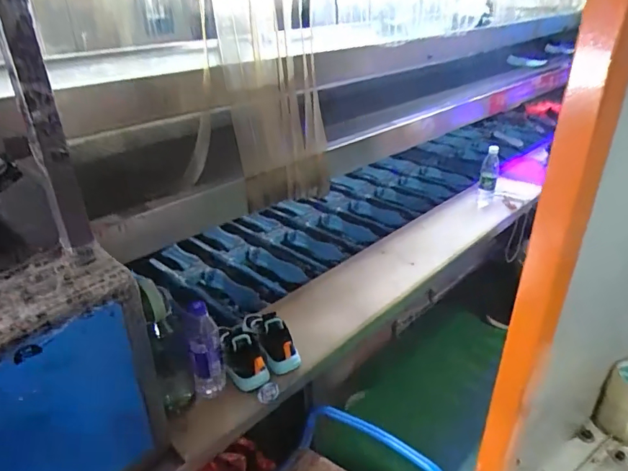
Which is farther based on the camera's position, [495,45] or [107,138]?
[495,45]

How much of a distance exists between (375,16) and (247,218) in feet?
2.828

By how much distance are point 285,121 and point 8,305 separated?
3.238 feet

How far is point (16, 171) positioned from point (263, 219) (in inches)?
42.90

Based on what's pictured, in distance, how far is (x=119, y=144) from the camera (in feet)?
4.444

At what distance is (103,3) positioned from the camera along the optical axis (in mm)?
1841

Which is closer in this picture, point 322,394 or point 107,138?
point 107,138

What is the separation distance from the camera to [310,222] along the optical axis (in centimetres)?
187.4

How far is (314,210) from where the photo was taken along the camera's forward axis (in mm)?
1944

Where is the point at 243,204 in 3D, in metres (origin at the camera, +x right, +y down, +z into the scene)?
(-0.150, -0.066, 0.991)

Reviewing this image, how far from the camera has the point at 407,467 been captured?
5.064ft

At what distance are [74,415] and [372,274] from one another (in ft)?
2.875

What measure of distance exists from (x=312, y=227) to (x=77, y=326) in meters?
1.238

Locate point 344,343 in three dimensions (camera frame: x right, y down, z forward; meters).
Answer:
(0.077, 0.272, 1.186)

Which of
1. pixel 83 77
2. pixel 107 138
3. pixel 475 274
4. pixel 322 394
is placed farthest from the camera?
pixel 475 274

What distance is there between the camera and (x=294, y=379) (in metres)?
1.064

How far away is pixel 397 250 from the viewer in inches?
62.97

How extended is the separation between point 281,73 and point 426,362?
1.402 metres

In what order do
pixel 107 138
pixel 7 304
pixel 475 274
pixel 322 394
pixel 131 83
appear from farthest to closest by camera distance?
pixel 475 274
pixel 322 394
pixel 107 138
pixel 131 83
pixel 7 304

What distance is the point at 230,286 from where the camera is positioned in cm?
156.9

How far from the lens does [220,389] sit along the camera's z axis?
1.049 meters

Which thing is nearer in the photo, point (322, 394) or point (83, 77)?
point (83, 77)

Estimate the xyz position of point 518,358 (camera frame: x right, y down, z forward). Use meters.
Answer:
(0.247, 0.148, 0.567)
